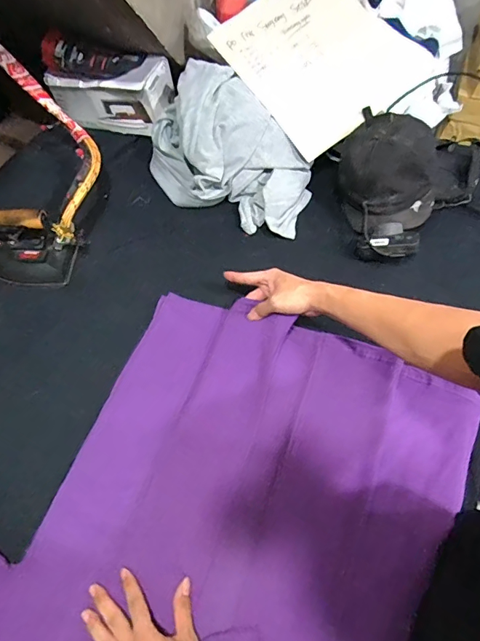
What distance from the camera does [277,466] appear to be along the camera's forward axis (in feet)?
2.00

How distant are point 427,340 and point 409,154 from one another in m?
0.38

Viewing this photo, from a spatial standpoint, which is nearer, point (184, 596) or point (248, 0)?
point (184, 596)

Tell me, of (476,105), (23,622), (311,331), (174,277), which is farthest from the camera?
(476,105)

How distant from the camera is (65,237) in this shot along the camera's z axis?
2.473 feet

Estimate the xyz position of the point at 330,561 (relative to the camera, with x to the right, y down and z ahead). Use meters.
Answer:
(0.118, 0.312, 0.559)

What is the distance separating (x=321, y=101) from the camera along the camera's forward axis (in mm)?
869

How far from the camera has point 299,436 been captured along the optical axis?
622mm

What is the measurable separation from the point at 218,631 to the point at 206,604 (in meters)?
0.03

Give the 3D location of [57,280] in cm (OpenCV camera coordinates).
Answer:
(-32.8, -7.3, 77.6)

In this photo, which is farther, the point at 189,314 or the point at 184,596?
the point at 189,314

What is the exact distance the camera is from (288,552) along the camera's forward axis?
0.57 metres

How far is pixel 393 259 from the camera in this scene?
29.55 inches

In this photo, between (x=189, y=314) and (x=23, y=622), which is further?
(x=189, y=314)

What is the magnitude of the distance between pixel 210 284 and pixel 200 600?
0.49 metres

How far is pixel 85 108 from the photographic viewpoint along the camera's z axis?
0.91 metres

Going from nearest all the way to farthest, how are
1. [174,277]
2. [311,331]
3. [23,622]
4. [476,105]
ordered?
[23,622] < [311,331] < [174,277] < [476,105]

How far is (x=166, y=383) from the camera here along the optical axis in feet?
2.17

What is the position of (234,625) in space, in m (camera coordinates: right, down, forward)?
(-0.007, 0.365, 0.517)

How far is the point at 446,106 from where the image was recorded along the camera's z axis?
3.111 feet

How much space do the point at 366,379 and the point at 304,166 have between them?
0.42m

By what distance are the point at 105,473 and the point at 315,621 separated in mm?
327

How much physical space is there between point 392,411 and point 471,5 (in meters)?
1.31
